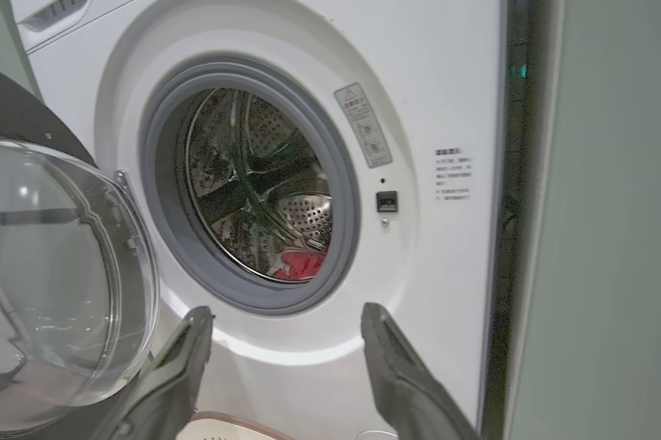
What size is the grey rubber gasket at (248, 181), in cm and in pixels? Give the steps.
True size ≈ 32.9 cm
Endpoints: (190, 65), (311, 306)
Apparent size = √((311 - 190)² + (306 - 65)²) = 270 px
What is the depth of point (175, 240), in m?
0.57
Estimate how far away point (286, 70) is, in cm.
36.7
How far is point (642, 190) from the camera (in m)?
0.27
